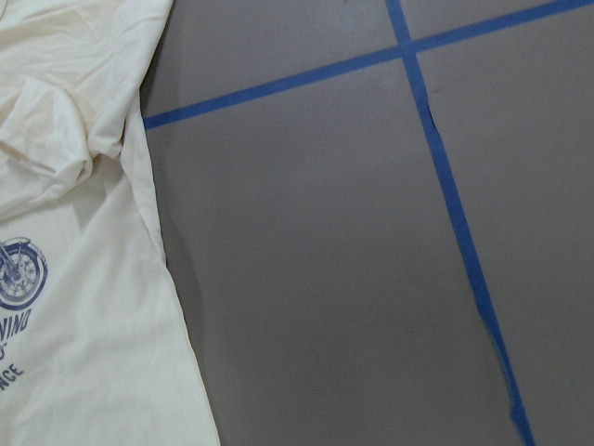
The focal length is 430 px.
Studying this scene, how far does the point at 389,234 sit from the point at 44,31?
1.100 ft

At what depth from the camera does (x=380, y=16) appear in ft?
1.05

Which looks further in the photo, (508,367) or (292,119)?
(292,119)

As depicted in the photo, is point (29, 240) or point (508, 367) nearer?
point (508, 367)

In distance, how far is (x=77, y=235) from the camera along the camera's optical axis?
322 mm

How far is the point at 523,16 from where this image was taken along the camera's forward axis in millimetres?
303

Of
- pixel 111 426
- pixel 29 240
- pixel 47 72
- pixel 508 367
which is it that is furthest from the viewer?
pixel 47 72

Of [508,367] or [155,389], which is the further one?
[155,389]

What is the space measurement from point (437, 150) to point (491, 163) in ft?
0.12

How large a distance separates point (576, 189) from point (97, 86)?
361mm

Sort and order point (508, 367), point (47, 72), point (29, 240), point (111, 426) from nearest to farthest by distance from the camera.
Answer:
point (508, 367) < point (111, 426) < point (29, 240) < point (47, 72)

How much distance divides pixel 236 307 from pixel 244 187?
0.09 meters

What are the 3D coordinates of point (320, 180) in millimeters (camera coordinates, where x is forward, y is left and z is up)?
(305, -16, 29)

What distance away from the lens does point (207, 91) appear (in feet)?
1.09

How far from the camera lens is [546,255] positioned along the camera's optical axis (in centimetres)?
27.3

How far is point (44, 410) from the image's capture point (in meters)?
0.30

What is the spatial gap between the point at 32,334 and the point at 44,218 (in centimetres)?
8.6

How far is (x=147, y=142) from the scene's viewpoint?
33.2 cm

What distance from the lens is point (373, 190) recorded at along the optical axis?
0.30 meters

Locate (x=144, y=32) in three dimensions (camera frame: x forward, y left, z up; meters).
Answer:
(0.345, 0.124, 0.153)

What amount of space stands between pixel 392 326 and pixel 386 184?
0.314 ft

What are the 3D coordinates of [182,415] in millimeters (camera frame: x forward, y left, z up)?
(289, 78, -131)

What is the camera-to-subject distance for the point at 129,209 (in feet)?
1.05
